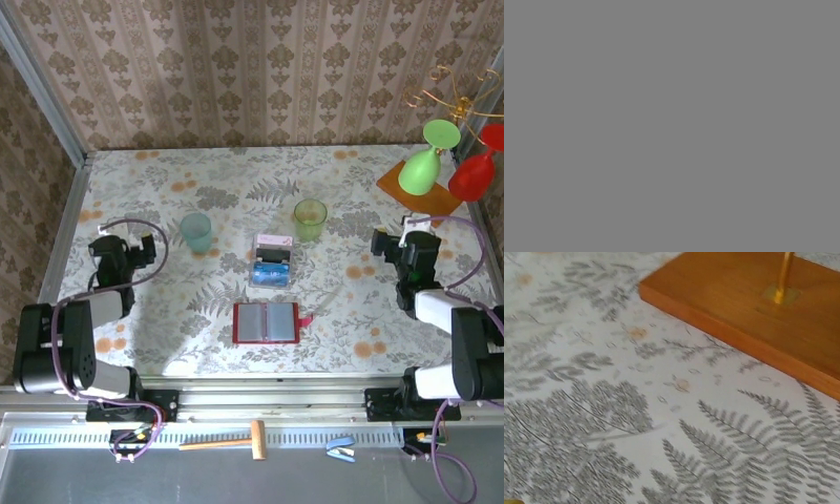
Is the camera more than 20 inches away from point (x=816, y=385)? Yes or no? no
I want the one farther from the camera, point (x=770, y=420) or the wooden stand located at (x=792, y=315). the wooden stand located at (x=792, y=315)
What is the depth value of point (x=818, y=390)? 9.2 inches
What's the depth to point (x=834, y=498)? 7.3 inches
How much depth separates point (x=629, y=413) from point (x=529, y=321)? 2.7 inches
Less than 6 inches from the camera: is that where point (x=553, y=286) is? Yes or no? no
